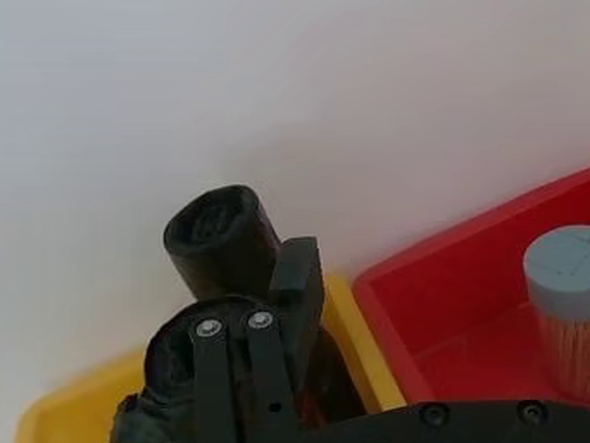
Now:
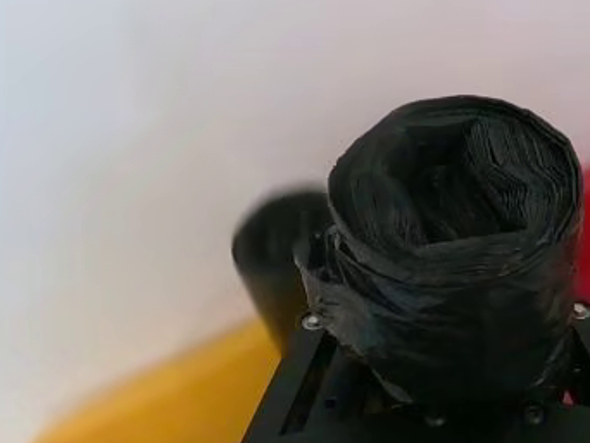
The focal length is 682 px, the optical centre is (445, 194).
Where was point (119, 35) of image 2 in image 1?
[92, 68]
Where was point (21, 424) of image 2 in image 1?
[23, 392]
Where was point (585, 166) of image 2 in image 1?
[529, 188]
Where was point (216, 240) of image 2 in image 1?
hidden
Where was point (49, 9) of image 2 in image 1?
[36, 49]
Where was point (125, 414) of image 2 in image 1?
[105, 387]
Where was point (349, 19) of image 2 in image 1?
[285, 56]
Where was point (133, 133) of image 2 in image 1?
[105, 146]
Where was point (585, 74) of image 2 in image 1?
[518, 104]
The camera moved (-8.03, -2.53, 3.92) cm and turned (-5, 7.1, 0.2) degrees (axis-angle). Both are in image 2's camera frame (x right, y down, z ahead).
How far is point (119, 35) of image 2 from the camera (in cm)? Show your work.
Same point in image 1: (92, 68)
Lens distortion: small
Without the rotation = (92, 68) rotated by (5, -7.1, -0.2) degrees = (-33, -6)
Disparity in x = -33 - 119 = -152 px
Pixels from centre = -33 - 445 = -478 px
Depth = (focal length * move right - pixels from centre * move ahead) / disparity = (682 * (-8.03) - (-478) * 3.92) / (-152) = (-5476.46 - (-1873.76)) / (-152) = -3602.7 / (-152) = 23.7 cm
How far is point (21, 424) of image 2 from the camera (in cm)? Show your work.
Same point in image 1: (23, 392)
Lens distortion: small
Without the rotation = (23, 392) rotated by (5, -7.1, -0.2) degrees = (-92, 345)
Disparity in x = -92 - 21 = -113 px
Pixels from centre = -92 - 445 = -537 px
Depth = (focal length * move right - pixels from centre * move ahead) / disparity = (682 * (-8.03) - (-537) * 3.92) / (-113) = (-5476.46 - (-2105.04)) / (-113) = -3371.42 / (-113) = 29.8 cm
